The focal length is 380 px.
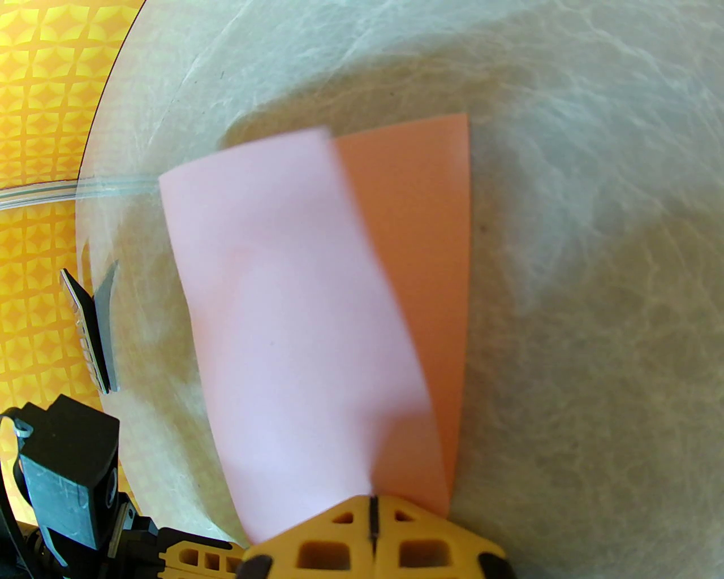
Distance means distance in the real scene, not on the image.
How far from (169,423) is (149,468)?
17.0 cm

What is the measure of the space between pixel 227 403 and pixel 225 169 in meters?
0.085

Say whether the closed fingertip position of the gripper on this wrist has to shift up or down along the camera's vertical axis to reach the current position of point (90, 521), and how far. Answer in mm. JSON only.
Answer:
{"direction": "down", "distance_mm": 22}

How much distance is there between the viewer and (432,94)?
0.063 metres

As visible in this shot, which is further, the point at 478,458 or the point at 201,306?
the point at 201,306

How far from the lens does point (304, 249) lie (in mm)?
89

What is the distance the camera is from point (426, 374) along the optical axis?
7.4cm

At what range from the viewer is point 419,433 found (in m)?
0.077

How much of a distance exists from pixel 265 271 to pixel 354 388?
0.040 m

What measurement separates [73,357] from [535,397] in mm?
809

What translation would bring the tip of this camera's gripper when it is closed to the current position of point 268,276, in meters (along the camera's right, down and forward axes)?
(-0.029, -0.058, 0.010)

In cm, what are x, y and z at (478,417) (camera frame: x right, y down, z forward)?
(2.1, 2.0, 6.9)

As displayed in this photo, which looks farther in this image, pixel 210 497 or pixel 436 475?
pixel 210 497

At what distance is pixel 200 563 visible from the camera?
0.432 feet

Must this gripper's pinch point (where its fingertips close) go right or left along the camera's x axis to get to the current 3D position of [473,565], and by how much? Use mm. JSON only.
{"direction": "right", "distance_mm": 18}

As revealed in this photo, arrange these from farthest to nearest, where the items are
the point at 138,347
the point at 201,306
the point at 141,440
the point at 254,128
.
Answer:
the point at 141,440, the point at 138,347, the point at 201,306, the point at 254,128

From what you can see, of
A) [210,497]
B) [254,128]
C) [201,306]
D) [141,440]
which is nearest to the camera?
[254,128]

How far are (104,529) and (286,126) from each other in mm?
158

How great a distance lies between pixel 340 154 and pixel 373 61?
0.023 metres

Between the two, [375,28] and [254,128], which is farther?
[254,128]

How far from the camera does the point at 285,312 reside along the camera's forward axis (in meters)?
0.098

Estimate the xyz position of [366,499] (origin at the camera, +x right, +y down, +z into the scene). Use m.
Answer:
(-0.001, 0.045, 0.083)

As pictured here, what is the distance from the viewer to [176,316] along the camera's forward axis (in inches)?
6.48

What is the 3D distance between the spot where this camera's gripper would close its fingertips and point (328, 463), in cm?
1.8

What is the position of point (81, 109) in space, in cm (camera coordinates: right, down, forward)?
(-44.9, -31.6, 37.8)

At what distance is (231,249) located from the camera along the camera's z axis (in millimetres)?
109

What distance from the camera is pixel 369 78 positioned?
0.072 m
